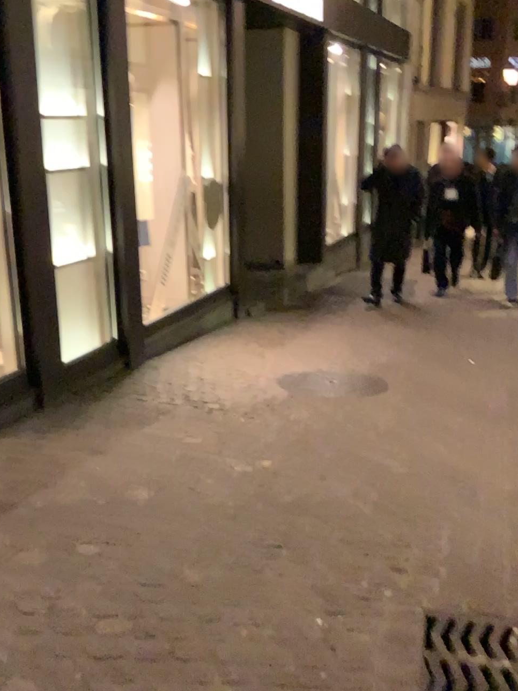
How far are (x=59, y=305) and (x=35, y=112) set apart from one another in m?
1.03

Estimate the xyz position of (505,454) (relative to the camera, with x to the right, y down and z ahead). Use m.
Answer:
(1.19, 0.53, 4.09)

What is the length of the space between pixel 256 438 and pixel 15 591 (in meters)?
1.76

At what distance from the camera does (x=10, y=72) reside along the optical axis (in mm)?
4349

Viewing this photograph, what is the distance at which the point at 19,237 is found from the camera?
4479 millimetres

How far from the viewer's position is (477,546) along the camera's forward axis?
121 inches

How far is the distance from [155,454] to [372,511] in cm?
112

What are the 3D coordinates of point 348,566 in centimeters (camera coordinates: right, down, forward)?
(31, 76, 289)

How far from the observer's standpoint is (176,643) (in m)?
2.40

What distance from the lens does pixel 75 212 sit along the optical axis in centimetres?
484

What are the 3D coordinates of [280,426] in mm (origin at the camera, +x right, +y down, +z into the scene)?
(112, 422, 4426)

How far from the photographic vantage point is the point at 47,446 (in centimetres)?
404

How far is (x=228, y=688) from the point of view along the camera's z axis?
2.20 m

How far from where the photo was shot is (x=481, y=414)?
475cm

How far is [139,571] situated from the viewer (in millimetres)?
2836
